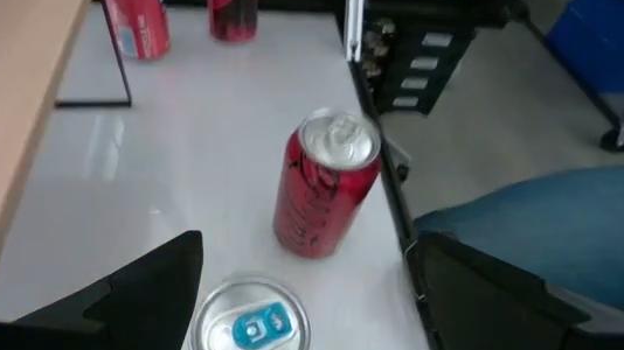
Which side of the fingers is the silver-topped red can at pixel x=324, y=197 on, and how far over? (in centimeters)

2.3 cm to the right

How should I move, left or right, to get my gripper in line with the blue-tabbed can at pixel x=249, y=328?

left

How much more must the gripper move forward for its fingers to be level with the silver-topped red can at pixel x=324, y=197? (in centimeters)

13.1 cm

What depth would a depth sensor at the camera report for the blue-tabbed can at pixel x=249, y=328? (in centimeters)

15.6 cm

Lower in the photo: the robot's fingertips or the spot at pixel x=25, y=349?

the spot at pixel x=25, y=349

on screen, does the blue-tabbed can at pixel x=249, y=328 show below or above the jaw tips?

below

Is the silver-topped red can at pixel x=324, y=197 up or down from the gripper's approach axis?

down

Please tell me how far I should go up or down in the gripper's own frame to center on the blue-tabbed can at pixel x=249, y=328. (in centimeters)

5.5 cm down

